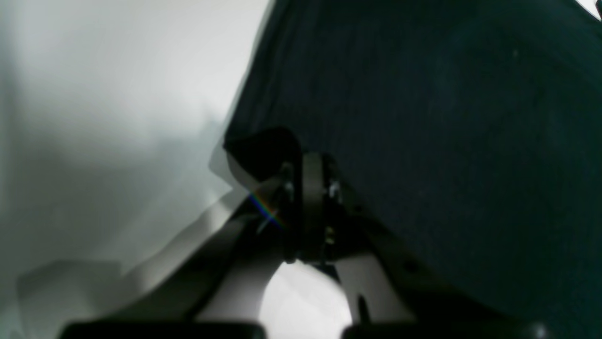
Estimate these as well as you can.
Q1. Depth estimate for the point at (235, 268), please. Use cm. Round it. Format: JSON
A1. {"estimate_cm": 6}

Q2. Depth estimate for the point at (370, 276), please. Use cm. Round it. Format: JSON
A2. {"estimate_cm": 7}

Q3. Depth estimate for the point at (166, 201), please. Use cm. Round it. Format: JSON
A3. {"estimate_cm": 15}

